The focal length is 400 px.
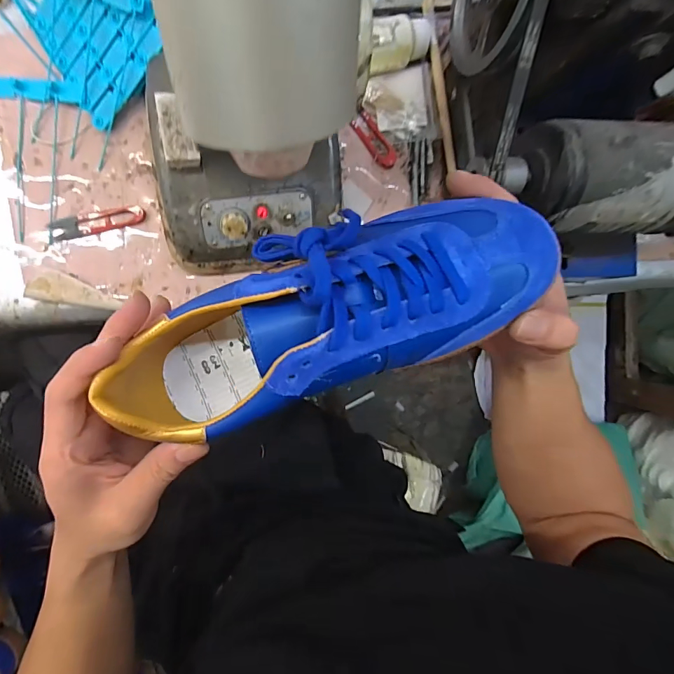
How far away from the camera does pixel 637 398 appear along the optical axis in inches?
49.67

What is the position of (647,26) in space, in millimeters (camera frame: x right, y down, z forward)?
(203, -208, 289)

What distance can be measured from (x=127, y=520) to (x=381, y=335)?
17.5 cm

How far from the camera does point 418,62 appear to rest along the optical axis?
0.458 m

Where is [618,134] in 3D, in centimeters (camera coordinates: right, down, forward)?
(20.8, -15.4, 32.7)

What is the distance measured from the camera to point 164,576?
445 mm

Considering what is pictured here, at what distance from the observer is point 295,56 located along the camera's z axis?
0.346ft

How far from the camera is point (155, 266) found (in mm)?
414

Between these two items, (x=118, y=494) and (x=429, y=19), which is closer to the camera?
(x=118, y=494)

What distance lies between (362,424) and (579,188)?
991 millimetres

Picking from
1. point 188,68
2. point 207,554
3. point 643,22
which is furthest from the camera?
point 207,554

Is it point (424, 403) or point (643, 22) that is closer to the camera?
point (643, 22)

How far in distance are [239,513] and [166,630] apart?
0.162 meters

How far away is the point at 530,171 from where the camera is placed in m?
0.348

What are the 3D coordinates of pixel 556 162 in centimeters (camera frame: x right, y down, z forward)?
(16.4, -13.4, 32.7)

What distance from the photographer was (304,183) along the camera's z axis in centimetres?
39.1

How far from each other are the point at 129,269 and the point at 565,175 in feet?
1.350

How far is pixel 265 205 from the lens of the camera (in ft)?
1.231

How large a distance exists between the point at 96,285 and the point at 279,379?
329 mm

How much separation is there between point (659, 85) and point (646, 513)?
1.241 metres

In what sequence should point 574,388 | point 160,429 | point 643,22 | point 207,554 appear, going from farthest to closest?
point 207,554, point 574,388, point 643,22, point 160,429

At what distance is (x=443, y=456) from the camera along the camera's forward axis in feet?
4.203

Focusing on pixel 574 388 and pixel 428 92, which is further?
pixel 428 92
